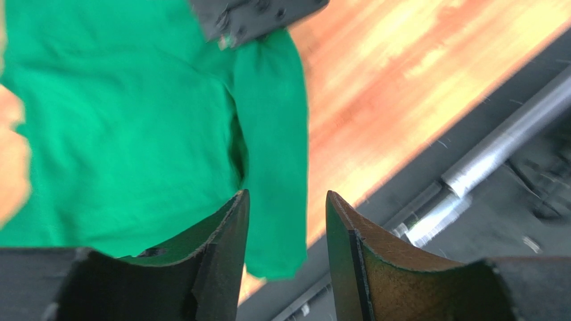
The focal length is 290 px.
1. How far is the metal tube at <548, 104> displaced sideways from the gripper fingers?
8.7 in right.
2. The green t-shirt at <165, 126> — how far ahead of the fingertips along the approach axis?
3.6 in.
3. Left of the end effector or right of it, where's the green t-shirt?
Left.
4. Robot, how far forward along the gripper's pointing direction is the metal tube at <548, 104> from your fingertips?
4.6 in.
